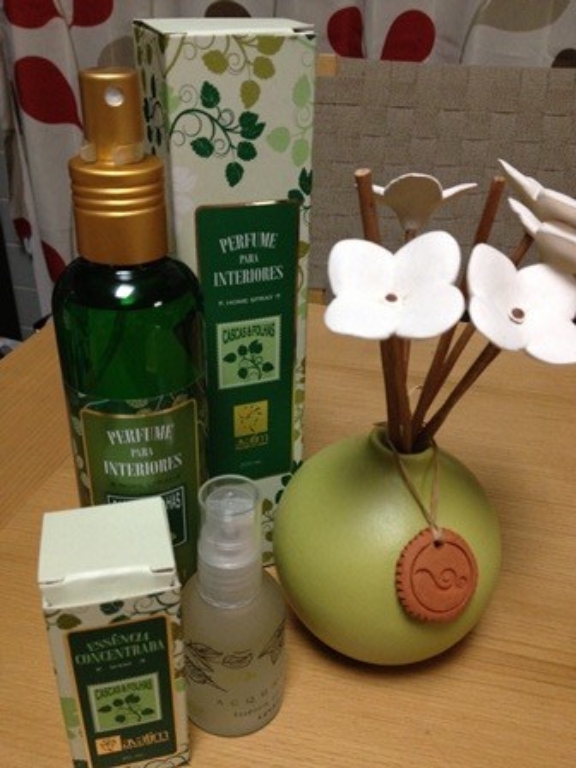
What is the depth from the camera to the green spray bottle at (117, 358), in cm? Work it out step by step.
Edges: (88, 70), (185, 580)
Real size across the view ≈ 17.0 cm
Size in pixels = √((185 − 88)² + (580 − 70)²) = 519 px
Focal length ≈ 780 px
Depth = focal length × real size / size in pixels = 780 × 17.0 / 519 = 25.5 cm
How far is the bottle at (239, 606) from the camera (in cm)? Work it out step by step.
Edges: (232, 476), (232, 736)
Real size across the view ≈ 8.6 cm
Size in pixels = 736 − 476 = 260 px
Depth = focal length × real size / size in pixels = 780 × 8.6 / 260 = 25.8 cm
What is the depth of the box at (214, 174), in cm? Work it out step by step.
Edges: (297, 20), (297, 460)
Real size across the view ≈ 16.9 cm
Size in pixels = 460 − 20 = 440 px
Depth = focal length × real size / size in pixels = 780 × 16.9 / 440 = 30.0 cm
